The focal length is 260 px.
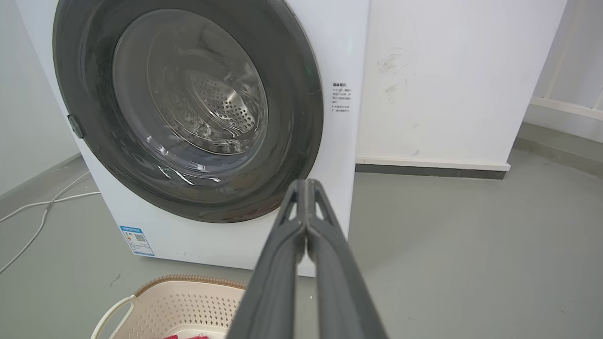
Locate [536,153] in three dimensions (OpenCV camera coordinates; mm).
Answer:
(1207, -82, 1279)

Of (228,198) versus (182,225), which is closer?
(228,198)

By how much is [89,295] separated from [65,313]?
0.205 feet

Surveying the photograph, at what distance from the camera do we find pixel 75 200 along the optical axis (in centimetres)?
105.8

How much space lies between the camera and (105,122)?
49.6 centimetres

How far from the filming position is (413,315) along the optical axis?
610mm

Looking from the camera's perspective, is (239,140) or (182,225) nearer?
(239,140)

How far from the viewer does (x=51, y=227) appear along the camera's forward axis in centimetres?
91.6

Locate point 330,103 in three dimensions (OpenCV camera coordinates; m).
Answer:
(0.047, -0.110, 0.429)

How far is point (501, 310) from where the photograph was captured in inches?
23.81

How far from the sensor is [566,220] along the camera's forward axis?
86.1cm

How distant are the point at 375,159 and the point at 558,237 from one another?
666 mm

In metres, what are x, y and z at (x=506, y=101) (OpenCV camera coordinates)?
(0.756, -0.254, 0.928)

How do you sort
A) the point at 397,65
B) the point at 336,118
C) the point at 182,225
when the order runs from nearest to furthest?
the point at 336,118
the point at 182,225
the point at 397,65

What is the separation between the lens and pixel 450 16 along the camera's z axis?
2.719ft

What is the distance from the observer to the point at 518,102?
0.925 metres

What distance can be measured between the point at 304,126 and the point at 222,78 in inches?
7.68

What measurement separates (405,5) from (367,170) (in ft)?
2.069

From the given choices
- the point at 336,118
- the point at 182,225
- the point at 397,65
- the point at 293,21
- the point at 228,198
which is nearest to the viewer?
the point at 293,21

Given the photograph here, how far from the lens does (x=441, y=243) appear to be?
0.802 meters

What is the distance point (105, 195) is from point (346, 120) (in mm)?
621

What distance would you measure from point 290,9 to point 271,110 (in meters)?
0.152

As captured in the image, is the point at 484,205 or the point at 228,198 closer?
the point at 228,198
